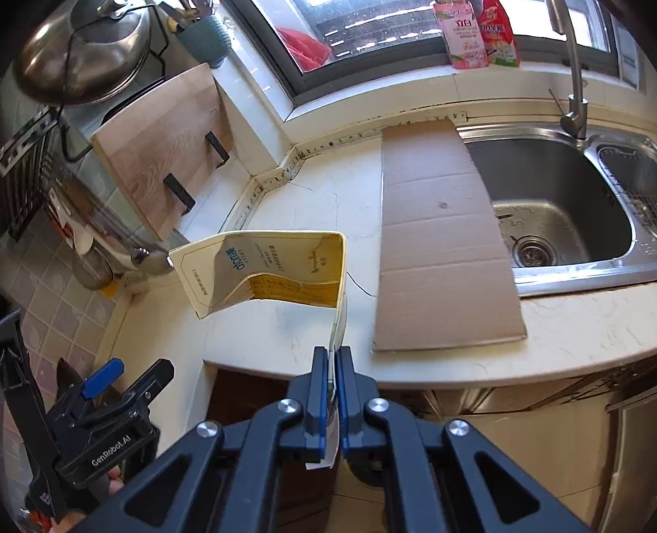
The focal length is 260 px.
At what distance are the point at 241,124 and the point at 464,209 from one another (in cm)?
48.8

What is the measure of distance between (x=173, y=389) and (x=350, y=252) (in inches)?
15.38

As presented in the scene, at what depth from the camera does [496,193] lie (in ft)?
1.667

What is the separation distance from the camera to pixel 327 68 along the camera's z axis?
0.578m

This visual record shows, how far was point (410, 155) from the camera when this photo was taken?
1.457ft

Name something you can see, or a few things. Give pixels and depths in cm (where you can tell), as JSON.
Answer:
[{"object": "flat cardboard sheet", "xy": [440, 230], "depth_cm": 31.6}, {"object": "steel sink", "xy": [555, 205]}]

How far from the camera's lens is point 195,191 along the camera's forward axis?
0.441 metres

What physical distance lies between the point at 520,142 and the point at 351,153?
38.5cm

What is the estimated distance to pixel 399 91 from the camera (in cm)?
47.8

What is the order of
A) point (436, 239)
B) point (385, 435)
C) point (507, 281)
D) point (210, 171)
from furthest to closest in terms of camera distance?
point (210, 171) → point (436, 239) → point (507, 281) → point (385, 435)

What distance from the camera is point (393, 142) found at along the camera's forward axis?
0.497 metres

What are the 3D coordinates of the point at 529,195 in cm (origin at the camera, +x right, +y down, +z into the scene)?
(47.8, -18.0, 47.5)

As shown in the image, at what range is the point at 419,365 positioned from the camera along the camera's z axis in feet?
0.778

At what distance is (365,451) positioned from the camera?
0.063m

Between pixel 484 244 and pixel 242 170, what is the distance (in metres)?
0.561

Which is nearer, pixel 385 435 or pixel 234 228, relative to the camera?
pixel 385 435

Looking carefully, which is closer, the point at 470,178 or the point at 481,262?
the point at 481,262

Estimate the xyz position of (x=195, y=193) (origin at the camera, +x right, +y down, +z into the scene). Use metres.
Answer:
(-0.254, -0.144, 0.443)
